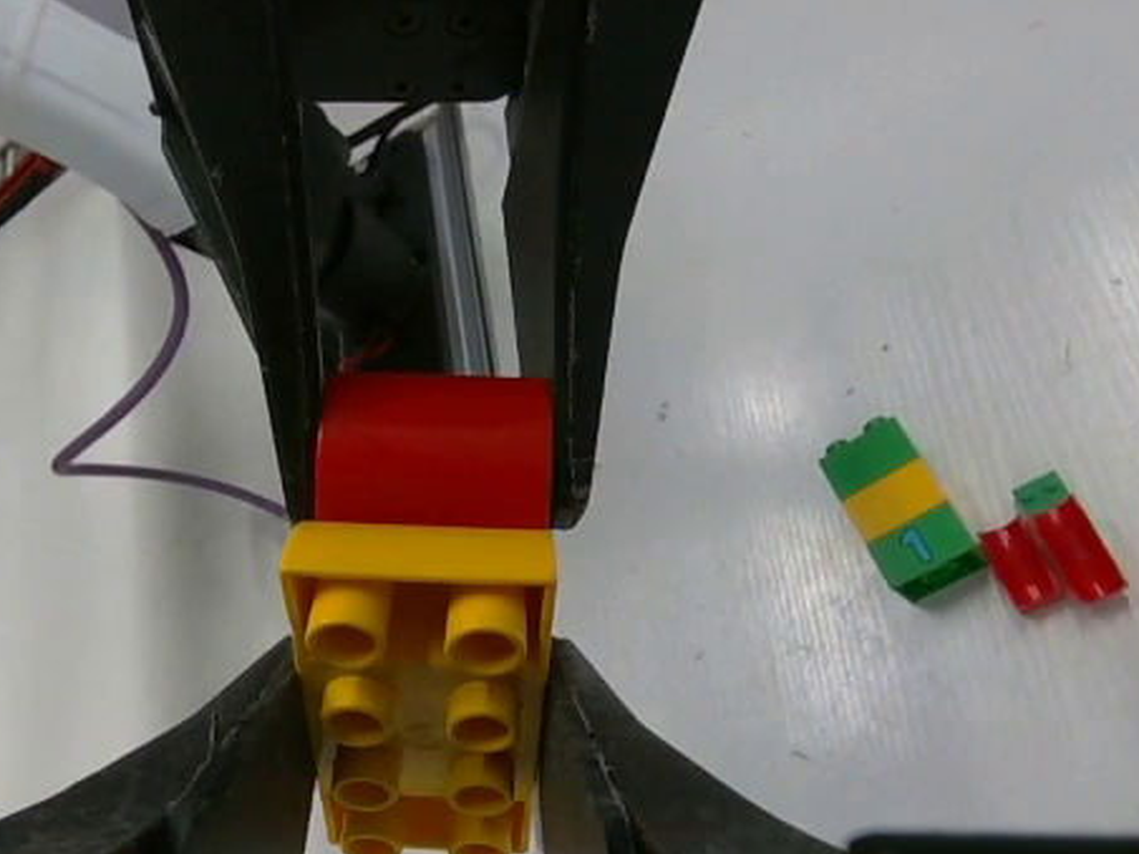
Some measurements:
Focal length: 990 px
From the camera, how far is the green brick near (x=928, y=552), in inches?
Approx. 13.5 inches
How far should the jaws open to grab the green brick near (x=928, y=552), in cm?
Approx. 3.2 centimeters
